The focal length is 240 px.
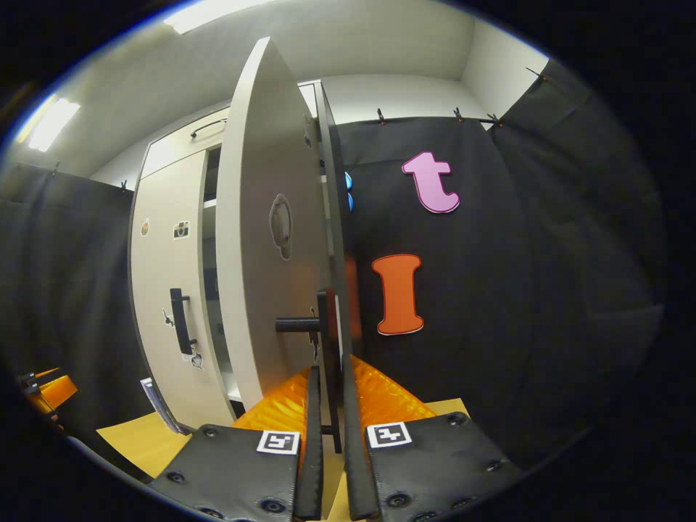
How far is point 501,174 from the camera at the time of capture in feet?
2.059

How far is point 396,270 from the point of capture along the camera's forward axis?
0.697 metres

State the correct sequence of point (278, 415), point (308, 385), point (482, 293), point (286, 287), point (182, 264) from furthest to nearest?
point (482, 293) → point (182, 264) → point (286, 287) → point (308, 385) → point (278, 415)

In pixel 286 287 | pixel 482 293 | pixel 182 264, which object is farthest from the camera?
pixel 482 293

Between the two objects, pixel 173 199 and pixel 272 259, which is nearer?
pixel 272 259

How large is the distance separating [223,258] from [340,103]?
177.2cm

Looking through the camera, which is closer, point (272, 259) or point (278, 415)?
point (278, 415)

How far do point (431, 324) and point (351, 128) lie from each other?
839mm

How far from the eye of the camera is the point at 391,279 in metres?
0.699

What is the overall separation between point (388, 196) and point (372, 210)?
0.074 metres

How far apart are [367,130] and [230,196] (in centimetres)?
85.5

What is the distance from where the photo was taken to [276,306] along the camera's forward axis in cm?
12.0

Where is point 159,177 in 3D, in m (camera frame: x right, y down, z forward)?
(-0.439, -0.235, 0.381)

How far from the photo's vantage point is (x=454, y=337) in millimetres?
643

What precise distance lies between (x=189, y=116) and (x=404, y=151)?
230.5 cm

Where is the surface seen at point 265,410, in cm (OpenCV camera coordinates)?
(-3.4, 7.5, 7.8)

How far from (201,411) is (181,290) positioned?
0.317 meters

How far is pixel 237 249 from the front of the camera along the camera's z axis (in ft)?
0.291

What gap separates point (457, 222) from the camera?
0.661m

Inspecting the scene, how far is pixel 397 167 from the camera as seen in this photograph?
2.332 feet

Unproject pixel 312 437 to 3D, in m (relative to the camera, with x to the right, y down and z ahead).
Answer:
(-0.010, 0.073, 0.061)

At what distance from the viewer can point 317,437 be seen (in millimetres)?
61

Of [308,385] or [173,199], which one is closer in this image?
[308,385]
